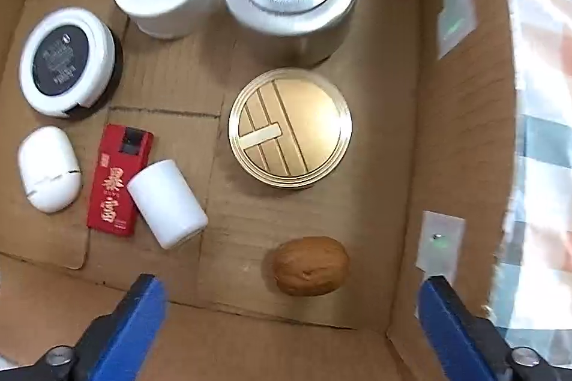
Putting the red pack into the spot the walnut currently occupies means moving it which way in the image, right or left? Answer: Right
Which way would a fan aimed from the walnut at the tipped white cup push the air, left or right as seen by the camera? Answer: Left
